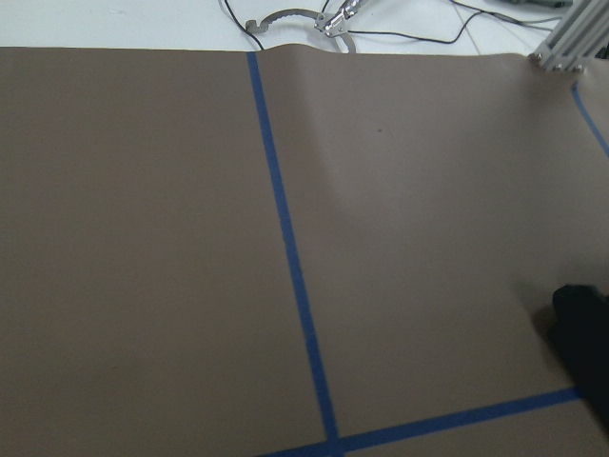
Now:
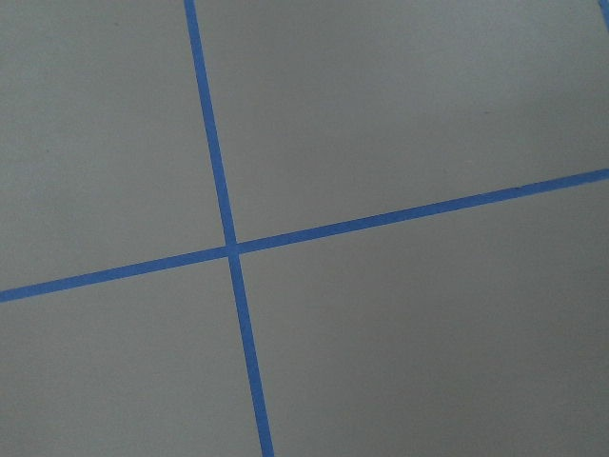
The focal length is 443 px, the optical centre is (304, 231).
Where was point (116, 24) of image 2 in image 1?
out of view
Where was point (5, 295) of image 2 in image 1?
out of view
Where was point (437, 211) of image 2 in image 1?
out of view
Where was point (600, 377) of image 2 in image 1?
out of view
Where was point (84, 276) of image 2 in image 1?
out of view
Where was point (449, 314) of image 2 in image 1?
out of view
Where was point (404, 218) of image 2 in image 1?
out of view
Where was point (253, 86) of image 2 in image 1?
out of view
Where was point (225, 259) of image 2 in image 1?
out of view
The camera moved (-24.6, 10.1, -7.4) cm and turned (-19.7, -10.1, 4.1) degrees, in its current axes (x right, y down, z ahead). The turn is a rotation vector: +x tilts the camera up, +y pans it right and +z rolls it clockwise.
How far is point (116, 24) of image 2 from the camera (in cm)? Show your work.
Match in image 1: out of view, so can't triangulate
Depth ≈ 43.7 cm
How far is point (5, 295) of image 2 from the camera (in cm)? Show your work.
Match in image 1: out of view, so can't triangulate
Depth ≈ 39.8 cm
